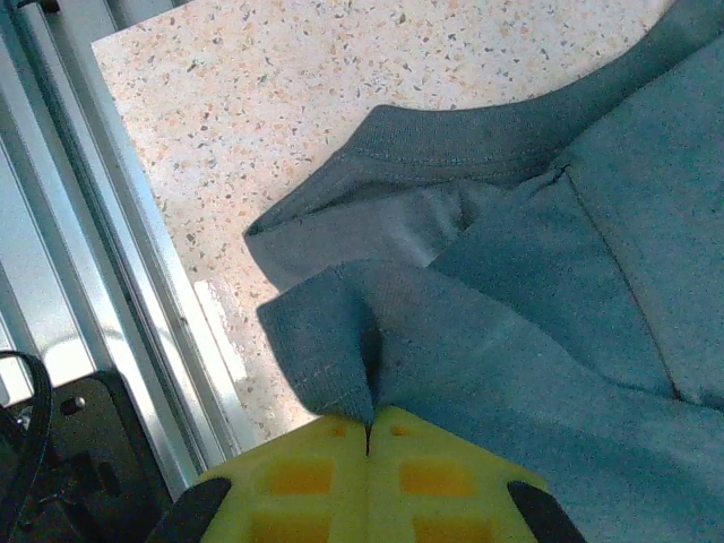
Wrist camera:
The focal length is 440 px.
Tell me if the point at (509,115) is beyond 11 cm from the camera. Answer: Yes
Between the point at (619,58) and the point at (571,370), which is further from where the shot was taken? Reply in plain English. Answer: It would be the point at (619,58).
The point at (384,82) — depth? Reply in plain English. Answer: Roughly 19.3 cm from the viewpoint.
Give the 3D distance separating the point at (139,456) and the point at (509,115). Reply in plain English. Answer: Looks like 21.6 cm.
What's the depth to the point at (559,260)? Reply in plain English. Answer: It's 16.8 cm away.
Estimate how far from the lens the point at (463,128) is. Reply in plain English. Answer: Maybe 18.4 cm.
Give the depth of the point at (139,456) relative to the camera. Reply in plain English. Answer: Roughly 19.0 cm from the viewpoint.
